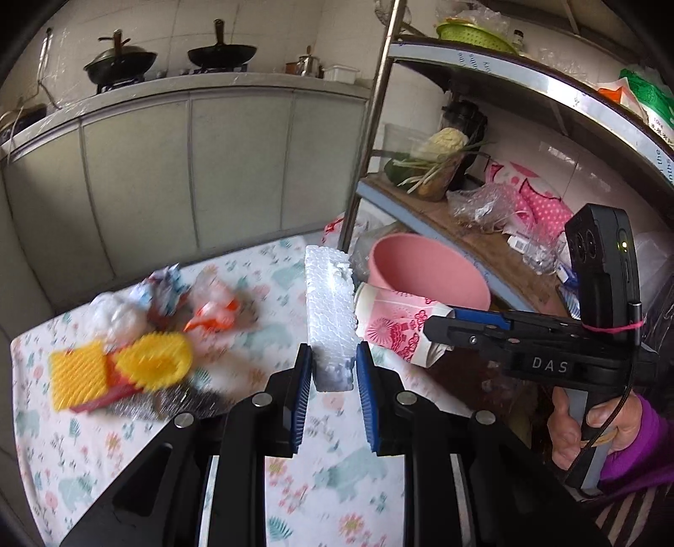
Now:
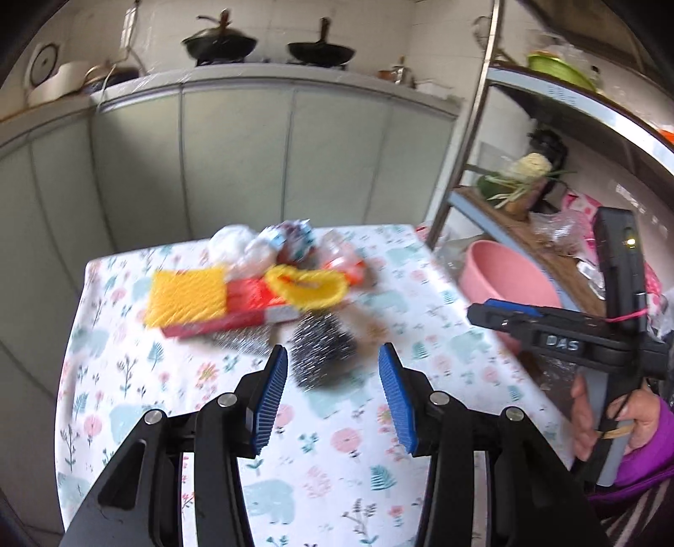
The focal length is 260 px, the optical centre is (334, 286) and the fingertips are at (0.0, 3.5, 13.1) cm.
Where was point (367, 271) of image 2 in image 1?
[246, 306]
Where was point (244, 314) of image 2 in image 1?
[125, 385]
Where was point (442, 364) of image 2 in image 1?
[333, 402]
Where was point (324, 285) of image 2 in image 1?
[162, 364]
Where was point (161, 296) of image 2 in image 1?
[59, 379]
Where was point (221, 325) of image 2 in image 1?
[110, 398]
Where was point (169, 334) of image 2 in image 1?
[78, 410]
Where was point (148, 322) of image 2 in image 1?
[55, 406]
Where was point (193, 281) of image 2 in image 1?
[79, 360]
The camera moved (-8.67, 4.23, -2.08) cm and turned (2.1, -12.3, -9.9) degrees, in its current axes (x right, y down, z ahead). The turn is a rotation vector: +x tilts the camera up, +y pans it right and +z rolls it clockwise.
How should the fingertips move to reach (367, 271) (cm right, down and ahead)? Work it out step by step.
In image 1: (246, 306)
Lens distortion: small
Without the rotation = (246, 306) rotated by (-2.1, 12.3, 9.9) degrees = (302, 304)
Disparity in x = 302 - 367 = -65 px
Pixels from centre = 302 - 334 = -32 px
Depth = (focal length × move right - pixels from centre × move ahead) / disparity = (260 × (-8.67) - (-32) × (-2.08)) / (-65) = (-2254.2 - 66.56) / (-65) = -2320.76 / (-65) = 35.7 cm
Right of the camera = (x - centre x) × depth / focal length = (367 - 334) × 35.7 / 260 = 4.5 cm
Down from the camera = (y - centre y) × depth / focal length = (271 - 286) × 35.7 / 260 = -2.1 cm
From the fingertips = (right, down, depth) - fingertips = (4.5, -2.1, 35.7) - (0.0, 3.5, 13.1) = (4.5, -5.6, 22.6) cm
Would closing now pinch that exact spot? no
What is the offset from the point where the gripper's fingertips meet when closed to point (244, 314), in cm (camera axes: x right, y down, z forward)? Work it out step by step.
In image 1: (125, 385)
Lens distortion: too large to triangulate
Estimated depth ≈ 22.8 cm
Right of the camera ≈ -8.2 cm
Down from the camera ≈ 2.6 cm
From the fingertips = (right, down, depth) - fingertips = (-8.2, 2.6, 22.8) - (0.0, 3.5, 13.1) = (-8.2, -0.9, 9.7) cm
Would closing now pinch that exact spot? no
